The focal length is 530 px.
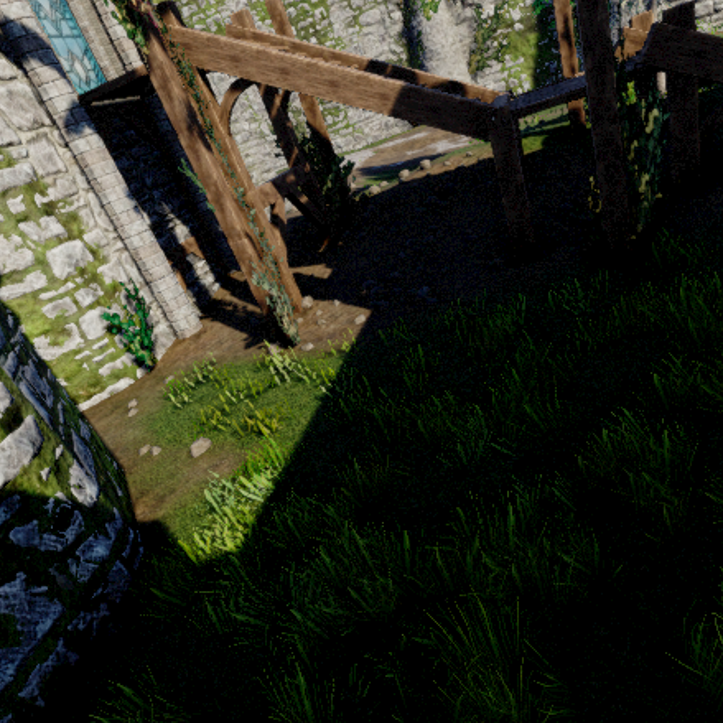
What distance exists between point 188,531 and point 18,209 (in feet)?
24.2

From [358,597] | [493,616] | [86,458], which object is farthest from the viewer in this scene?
[86,458]

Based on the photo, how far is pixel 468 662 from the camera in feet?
11.3

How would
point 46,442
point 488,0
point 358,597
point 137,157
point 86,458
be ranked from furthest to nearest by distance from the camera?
point 488,0 → point 137,157 → point 86,458 → point 46,442 → point 358,597

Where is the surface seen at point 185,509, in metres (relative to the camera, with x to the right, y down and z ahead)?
(-2.12, 1.82, 6.40)

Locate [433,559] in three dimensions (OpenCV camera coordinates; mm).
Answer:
(623, 1695, 4346)

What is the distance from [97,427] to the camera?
9.90 meters

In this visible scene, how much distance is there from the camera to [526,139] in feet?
43.7

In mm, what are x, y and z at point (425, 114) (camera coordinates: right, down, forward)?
(1107, -4107, 9127)

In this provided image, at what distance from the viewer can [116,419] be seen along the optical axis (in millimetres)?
9952

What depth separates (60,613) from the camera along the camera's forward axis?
4.76 metres

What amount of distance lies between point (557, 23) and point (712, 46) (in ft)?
15.8

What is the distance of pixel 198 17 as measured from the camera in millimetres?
34570

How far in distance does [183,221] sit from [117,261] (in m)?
2.67

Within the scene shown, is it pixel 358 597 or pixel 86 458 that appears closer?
pixel 358 597

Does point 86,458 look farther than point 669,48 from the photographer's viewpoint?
No

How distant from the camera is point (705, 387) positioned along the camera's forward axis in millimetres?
4469

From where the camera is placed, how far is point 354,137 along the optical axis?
1398 inches

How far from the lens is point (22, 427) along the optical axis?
194 inches

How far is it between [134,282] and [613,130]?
936cm

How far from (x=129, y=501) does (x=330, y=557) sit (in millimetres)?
3412

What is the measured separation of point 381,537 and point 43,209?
9322 mm

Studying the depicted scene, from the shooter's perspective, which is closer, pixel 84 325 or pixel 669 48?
pixel 669 48
